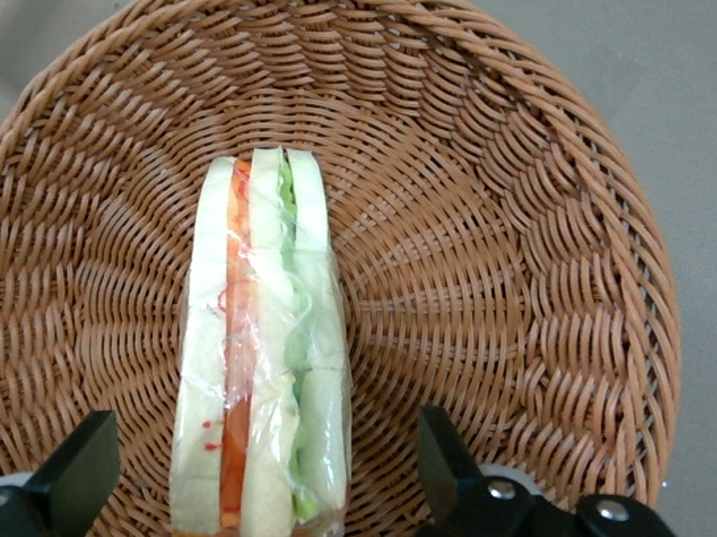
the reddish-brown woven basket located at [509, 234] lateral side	right
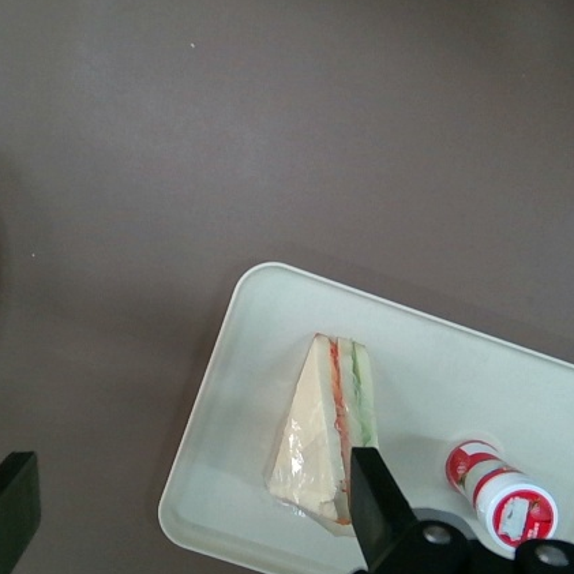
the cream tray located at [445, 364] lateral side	right
